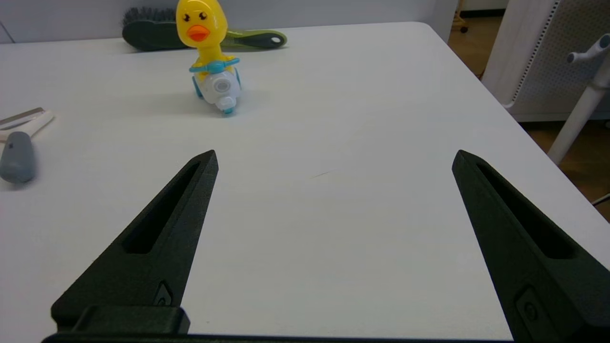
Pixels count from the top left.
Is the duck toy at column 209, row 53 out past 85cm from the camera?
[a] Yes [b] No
b
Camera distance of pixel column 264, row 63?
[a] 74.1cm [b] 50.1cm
b
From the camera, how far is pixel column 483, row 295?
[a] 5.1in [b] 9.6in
b
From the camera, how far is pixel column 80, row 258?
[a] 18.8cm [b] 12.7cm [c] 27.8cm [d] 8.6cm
c
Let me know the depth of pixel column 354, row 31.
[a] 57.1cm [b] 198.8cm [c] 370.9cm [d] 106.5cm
a
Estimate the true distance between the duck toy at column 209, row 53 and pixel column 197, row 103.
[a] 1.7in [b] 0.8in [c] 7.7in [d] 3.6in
d
